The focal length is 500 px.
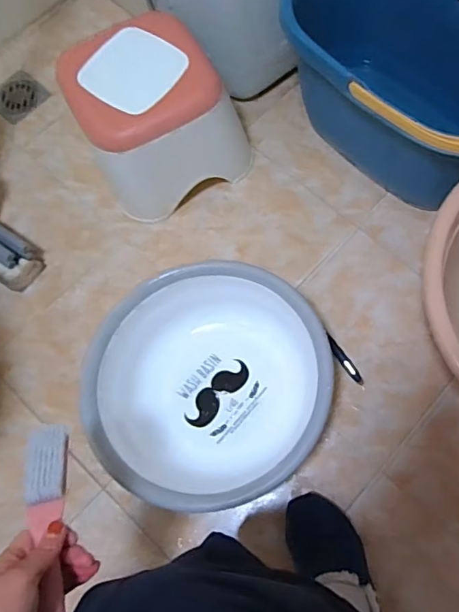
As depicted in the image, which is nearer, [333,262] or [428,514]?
[428,514]

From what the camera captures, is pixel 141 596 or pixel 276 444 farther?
pixel 276 444

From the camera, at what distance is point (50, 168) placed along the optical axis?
1018 millimetres

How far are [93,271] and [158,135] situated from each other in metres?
0.27

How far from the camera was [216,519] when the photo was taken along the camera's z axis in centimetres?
76.0

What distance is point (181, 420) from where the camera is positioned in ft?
2.69

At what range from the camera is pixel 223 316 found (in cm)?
81.8

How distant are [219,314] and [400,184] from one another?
0.39 metres

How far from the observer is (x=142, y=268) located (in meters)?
0.90

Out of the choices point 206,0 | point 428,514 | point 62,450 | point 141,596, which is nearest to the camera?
point 141,596

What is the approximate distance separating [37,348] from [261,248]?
40.4cm

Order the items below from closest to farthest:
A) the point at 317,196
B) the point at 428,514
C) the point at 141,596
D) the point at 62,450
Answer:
the point at 141,596 → the point at 62,450 → the point at 428,514 → the point at 317,196

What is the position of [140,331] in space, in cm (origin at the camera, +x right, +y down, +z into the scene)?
(-12.3, 3.7, 79.1)

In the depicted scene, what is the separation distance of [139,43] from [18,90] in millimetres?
398

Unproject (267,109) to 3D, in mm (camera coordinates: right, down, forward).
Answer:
(85, -386, 978)

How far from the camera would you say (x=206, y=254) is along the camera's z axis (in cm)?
91.2

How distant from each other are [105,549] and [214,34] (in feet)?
2.69

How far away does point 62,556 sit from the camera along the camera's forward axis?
0.49m

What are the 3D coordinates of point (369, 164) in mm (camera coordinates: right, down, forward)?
(256, -255, 859)

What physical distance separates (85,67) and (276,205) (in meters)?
0.37

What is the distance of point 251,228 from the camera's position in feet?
2.98

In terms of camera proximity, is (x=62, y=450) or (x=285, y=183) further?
(x=285, y=183)

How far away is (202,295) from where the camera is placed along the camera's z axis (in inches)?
31.41
